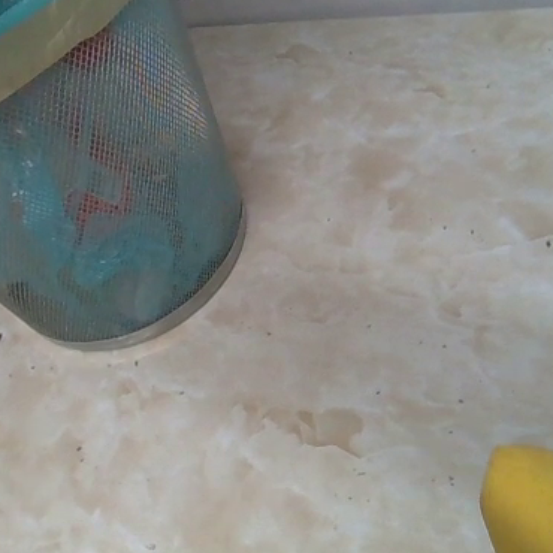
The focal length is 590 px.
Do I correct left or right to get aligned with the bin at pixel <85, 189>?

left

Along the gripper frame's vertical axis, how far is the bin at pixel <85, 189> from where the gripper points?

down 3.7 cm

